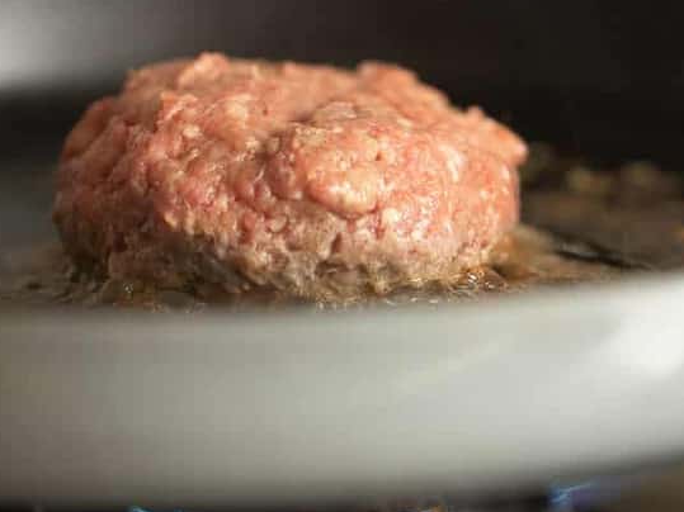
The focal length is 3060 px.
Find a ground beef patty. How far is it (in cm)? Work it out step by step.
Position in the image: (283, 178)
Opposite edges: (59, 172), (515, 181)
Size in pixels = √((515 - 59)² + (181 - 172)²) = 456 px
True size ≈ 9.8 cm
Depth = focal length · true size / size in pixels = 3060 · 9.8 / 456 = 65.8 cm
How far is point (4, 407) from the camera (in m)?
0.51
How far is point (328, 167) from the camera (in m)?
0.64
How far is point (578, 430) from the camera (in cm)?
52.0
